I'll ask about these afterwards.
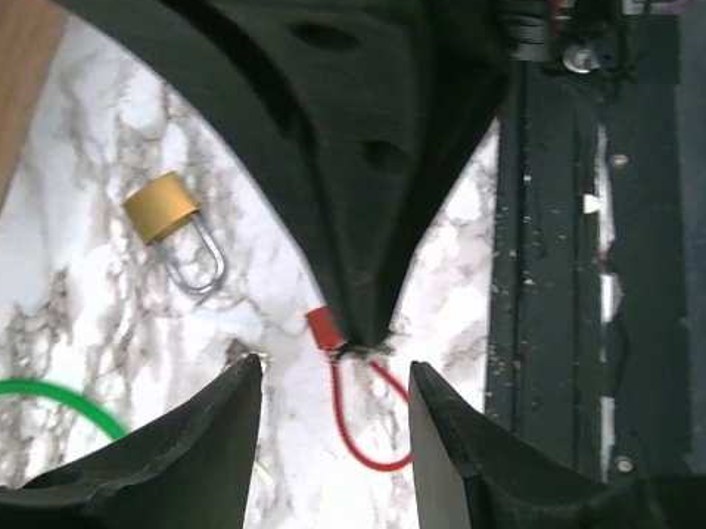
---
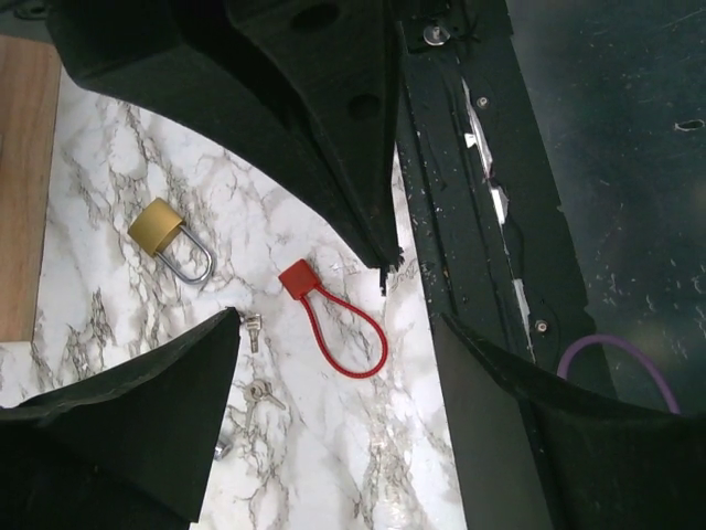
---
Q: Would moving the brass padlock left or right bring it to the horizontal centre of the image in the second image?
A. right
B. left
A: A
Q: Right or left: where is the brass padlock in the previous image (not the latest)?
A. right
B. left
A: B
